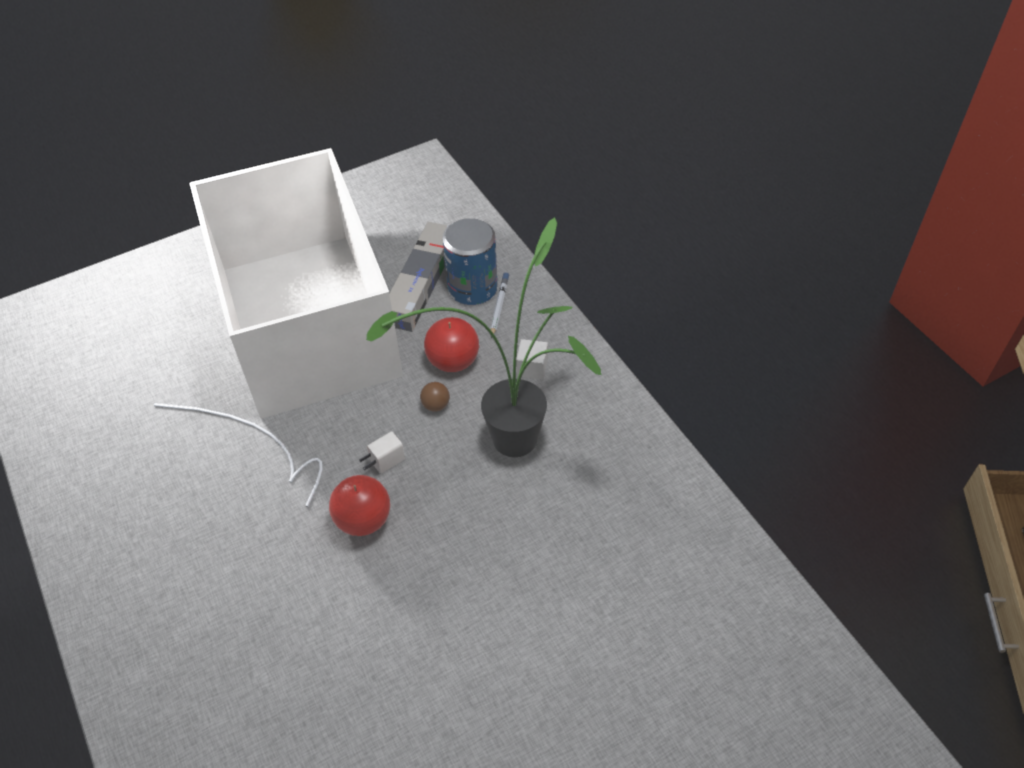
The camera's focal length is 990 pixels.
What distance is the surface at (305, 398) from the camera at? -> The z-distance from the camera to the surface at (305, 398) is 1.34 metres.
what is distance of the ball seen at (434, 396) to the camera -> The ball seen at (434, 396) appears at a camera distance of 1.31 metres.
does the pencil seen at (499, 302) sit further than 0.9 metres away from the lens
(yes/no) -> yes
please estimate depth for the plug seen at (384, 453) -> The range from the camera to the plug seen at (384, 453) is 1.25 metres.
